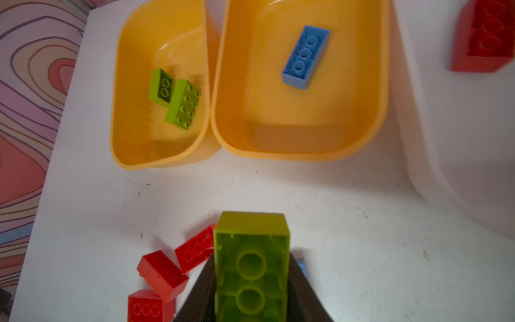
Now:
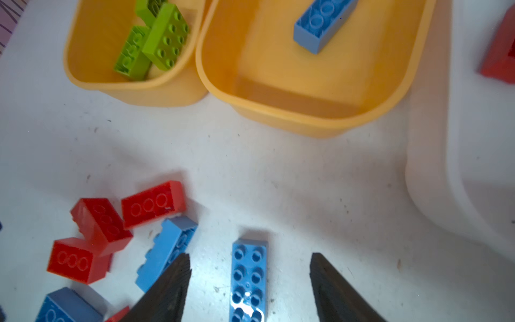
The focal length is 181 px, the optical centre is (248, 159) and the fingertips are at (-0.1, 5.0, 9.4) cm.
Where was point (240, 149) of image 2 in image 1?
[261, 183]
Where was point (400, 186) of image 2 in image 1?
[407, 183]
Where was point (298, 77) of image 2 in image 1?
[295, 112]
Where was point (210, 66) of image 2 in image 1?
[223, 125]
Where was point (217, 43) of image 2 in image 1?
[225, 106]
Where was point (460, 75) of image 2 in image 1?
[423, 88]
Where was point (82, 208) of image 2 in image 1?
[145, 263]
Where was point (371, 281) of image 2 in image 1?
[404, 275]
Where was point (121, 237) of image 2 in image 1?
[180, 282]
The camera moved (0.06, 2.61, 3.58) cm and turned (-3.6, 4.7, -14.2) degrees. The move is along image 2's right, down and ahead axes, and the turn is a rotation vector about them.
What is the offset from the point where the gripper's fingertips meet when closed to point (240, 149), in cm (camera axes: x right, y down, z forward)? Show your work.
Match in image 1: (261, 183)
Lens distortion: small, but non-square pixels can throw off triangulation
Depth ≈ 20.1 cm
Right of the camera = (x − centre x) × depth ÷ focal length = (240 − 248) × 20.1 ÷ 181 = -0.9 cm
Down from the camera = (y − centre y) × depth ÷ focal length = (149 − 159) × 20.1 ÷ 181 = -1.1 cm
From the fingertips = (right, down, depth) − fingertips = (-0.9, -1.1, 20.1) − (-0.1, 5.0, 9.4) = (-0.8, -6.1, 10.7) cm
Is that point where the fingertips would close? no
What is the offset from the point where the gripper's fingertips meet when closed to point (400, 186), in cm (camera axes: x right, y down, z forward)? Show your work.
Match in image 1: (407, 183)
Lens distortion: small
Corrected for the turn = (407, 183) rotated by (3.6, -4.7, 14.2) degrees = (372, 204)
Disparity in x = 372 − 400 = -28 px
Pixels from centre = 372 − 248 = 124 px
Depth = (focal length × move right − pixels from centre × move ahead) ÷ disparity = (181 × 0.06 − 124 × 3.58) ÷ (-28) = (10.86 − 443.92) ÷ (-28) = -433.06 ÷ (-28) = 15.5 cm
Right of the camera ≈ 13.1 cm
Down from the camera ≈ 2.1 cm
From the fingertips = (right, down, depth) − fingertips = (13.1, 2.1, 15.5) − (-0.1, 5.0, 9.4) = (13.2, -2.9, 6.1) cm
Is that point where the fingertips would close? no
